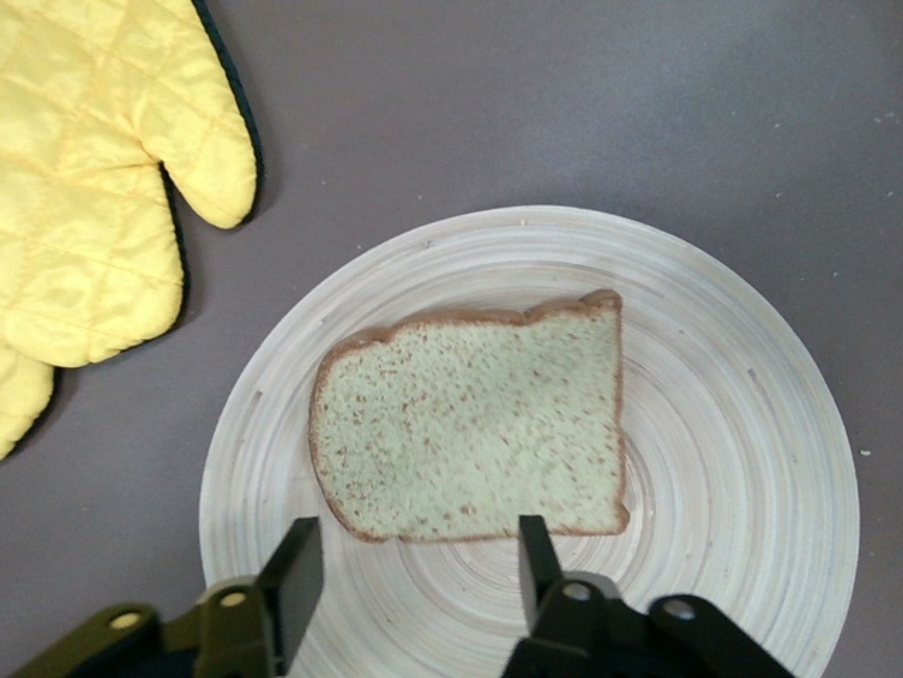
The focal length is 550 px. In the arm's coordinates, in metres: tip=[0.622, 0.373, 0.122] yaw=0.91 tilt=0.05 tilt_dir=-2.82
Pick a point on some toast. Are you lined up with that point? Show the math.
Toast: at (473, 439)
Where the gripper would land: (439, 450)
Gap right in the picture: about 0.016 m
Gap up in the picture: about 0.005 m
Picture right, in the arm's axes = (cos(yaw), sin(yaw)) = (cos(0.91), sin(0.91)) = (0.614, 0.790)
Picture up, in the arm's axes = (-sin(yaw), cos(yaw)) = (-0.790, 0.614)
Move = gap right * picture right + gap up * picture up = 0.016 * (0.614, 0.790) + 0.005 * (-0.790, 0.614) = (0.006, 0.016) m
Goal = tip + move = (0.622, 0.373) + (0.006, 0.016) = (0.628, 0.389) m
Length of the move = sqrt(0.006^2 + 0.016^2) = 0.017 m
Lined up (within 0.02 m)? 0.017 < 0.02, so yes
